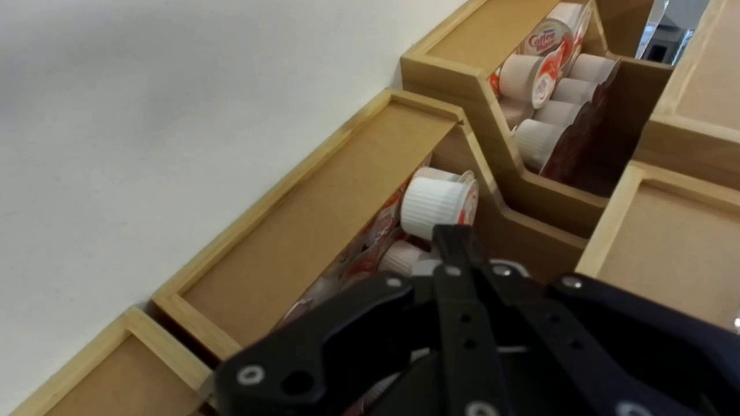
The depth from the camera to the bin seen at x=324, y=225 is 182 millimetres.
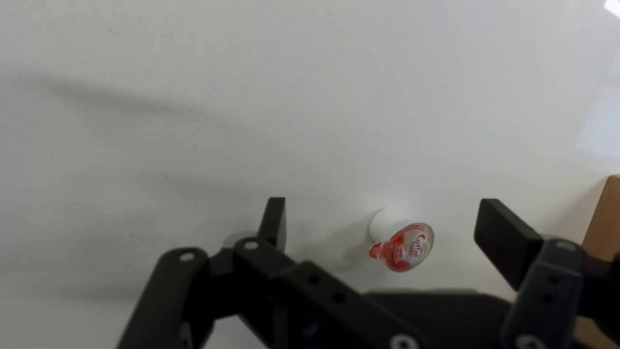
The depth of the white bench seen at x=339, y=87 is 195 millimetres.
